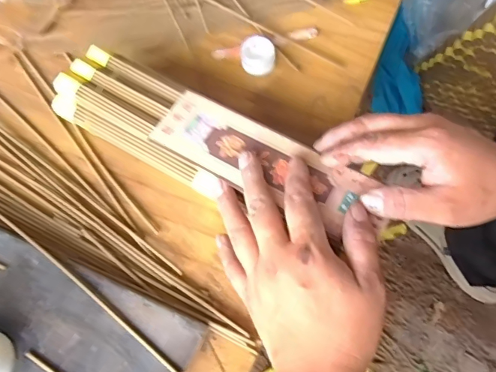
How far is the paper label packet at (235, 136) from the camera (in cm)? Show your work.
Edge pixels: (163, 116), (349, 208)
Actual size ~ 17.4 cm
Apparent size = sqrt((349 - 163)**2 + (208 - 116)**2) = 208 px
Focal length ~ 450 px
Distance = focal length * actual size / apparent size = 450 * 17.4 / 208 = 37.6 cm
